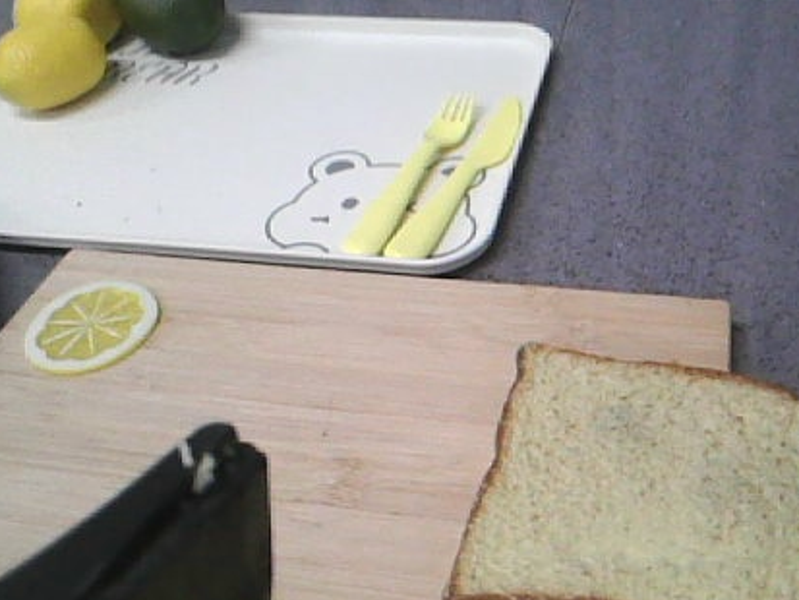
in my own camera frame should I move up or down so I'm pointing straight at the bread at column 637, row 521
A) down
B) up
A)
which way to nudge the arm for the bread at column 637, row 521, left or right
A) right
B) left
A)
Distance of the bread at column 637, row 521 from the lens?
A) 0.33 metres
B) 0.72 metres
A)
